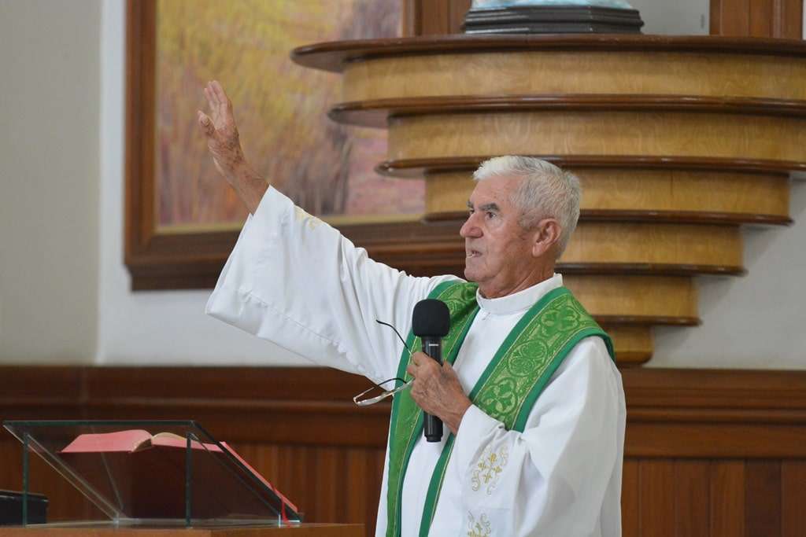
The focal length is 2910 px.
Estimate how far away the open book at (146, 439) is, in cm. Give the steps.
Opposite edges: (62, 449), (222, 449)
Real size ≈ 33.1 cm
Size in pixels = 222 - 62 = 160 px
Distance from the camera = focal length × real size / size in pixels = 2910 × 33.1 / 160 = 602.0 cm
